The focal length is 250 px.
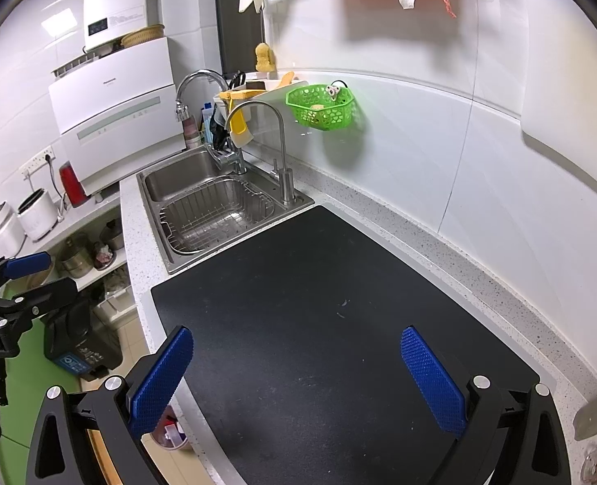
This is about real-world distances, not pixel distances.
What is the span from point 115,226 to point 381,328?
1.470 m

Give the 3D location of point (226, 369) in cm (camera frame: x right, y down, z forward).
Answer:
(-10.7, 18.7, 32.7)

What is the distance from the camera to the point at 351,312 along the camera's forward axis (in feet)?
1.305

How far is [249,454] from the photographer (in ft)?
0.757

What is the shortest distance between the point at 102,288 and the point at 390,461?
1.689m

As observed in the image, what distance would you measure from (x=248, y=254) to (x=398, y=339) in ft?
1.085

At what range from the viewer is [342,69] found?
1.439 feet

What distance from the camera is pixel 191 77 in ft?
1.955

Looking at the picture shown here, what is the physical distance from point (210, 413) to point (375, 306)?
313mm

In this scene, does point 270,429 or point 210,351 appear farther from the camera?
point 210,351

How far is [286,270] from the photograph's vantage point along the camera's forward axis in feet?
1.554

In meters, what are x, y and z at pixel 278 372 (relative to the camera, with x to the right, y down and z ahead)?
(-0.029, 0.185, 0.324)

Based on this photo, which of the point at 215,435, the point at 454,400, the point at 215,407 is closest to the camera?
the point at 454,400

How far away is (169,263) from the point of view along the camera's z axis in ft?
1.628

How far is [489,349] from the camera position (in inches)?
12.15

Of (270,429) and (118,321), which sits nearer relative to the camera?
(270,429)

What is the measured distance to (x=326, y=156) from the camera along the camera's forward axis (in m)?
0.621

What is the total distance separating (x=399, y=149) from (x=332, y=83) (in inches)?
8.47

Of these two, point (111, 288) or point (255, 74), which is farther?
point (111, 288)

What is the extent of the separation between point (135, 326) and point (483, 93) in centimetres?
183.1

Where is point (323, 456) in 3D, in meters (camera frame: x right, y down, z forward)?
(0.031, 0.266, 0.228)

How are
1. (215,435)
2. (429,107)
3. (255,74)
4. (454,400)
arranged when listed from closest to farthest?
1. (454,400)
2. (215,435)
3. (429,107)
4. (255,74)

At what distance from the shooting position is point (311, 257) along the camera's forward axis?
1.636ft
